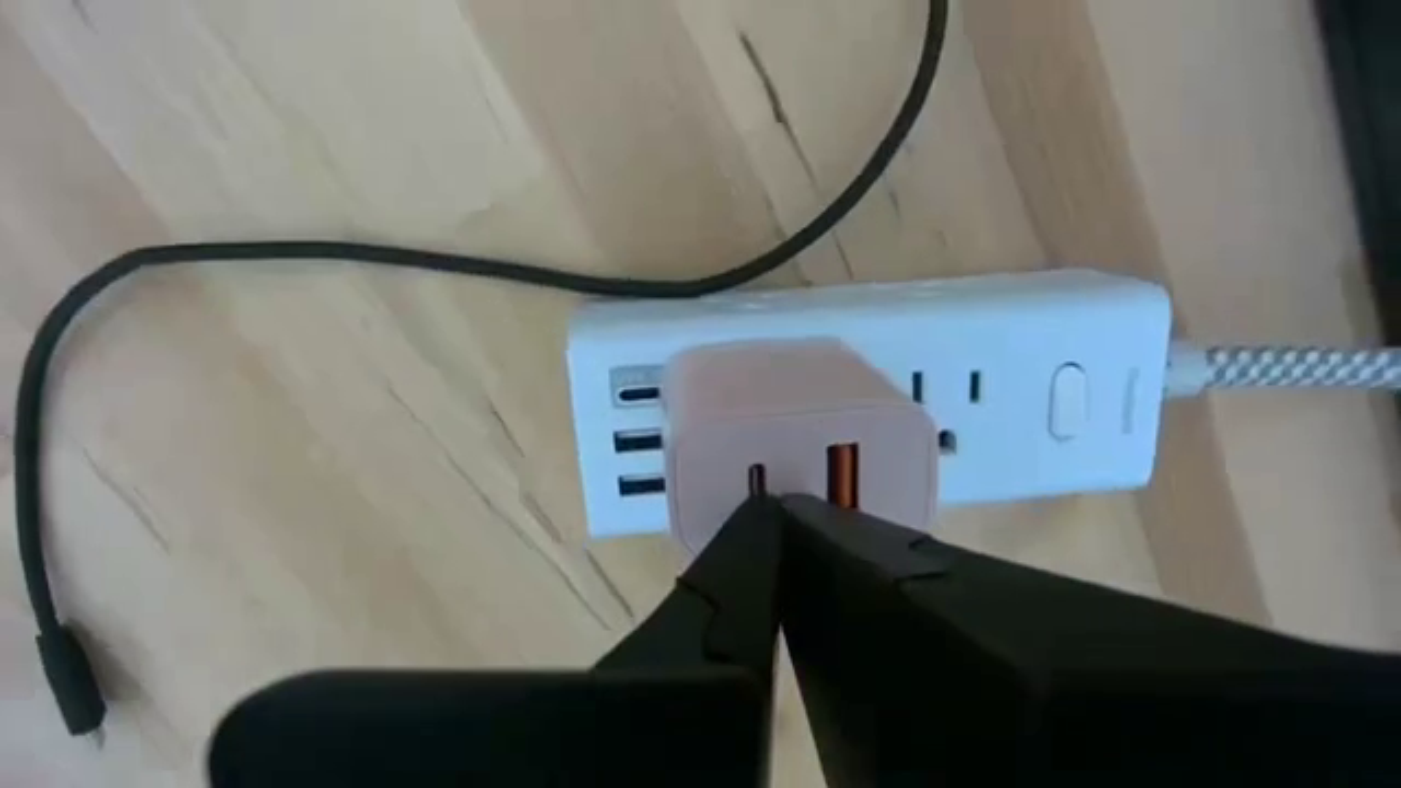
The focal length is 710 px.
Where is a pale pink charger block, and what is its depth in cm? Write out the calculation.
Location: (791, 427)
Edges: (666, 455), (933, 422)
Size in pixels = √((933 − 666)² + (455 − 422)²) = 269 px
Real size ≈ 4.1 cm
Depth = focal length × real size / size in pixels = 710 × 4.1 / 269 = 10.8 cm
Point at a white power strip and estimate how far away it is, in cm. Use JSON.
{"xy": [1012, 403], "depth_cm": 14.6}
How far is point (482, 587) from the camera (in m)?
0.19
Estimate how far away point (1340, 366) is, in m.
0.18
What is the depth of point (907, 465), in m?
0.11
